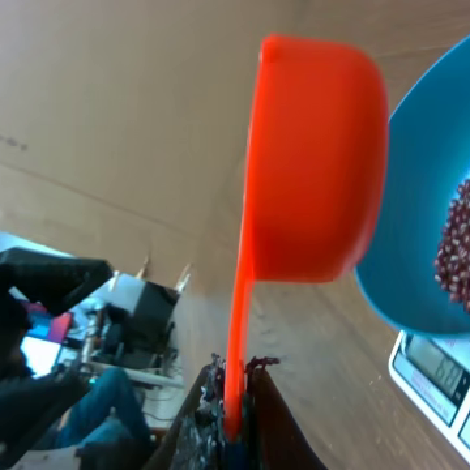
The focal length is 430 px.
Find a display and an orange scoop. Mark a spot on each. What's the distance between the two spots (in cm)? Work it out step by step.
Display: pixel (427, 357), depth ≈ 29.3 cm
Orange scoop: pixel (317, 145), depth ≈ 9.1 cm
Offset in the image plane ≈ 15.2 cm
Depth offset = 29.3 - 9.1 = 20.2 cm
Straight-line distance = √(offset in the image plane² + depth offset²) = √(15.2² + 20.2²) = 25.3 cm
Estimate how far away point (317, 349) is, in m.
0.44
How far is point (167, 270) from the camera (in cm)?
105.9
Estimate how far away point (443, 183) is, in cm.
28.7
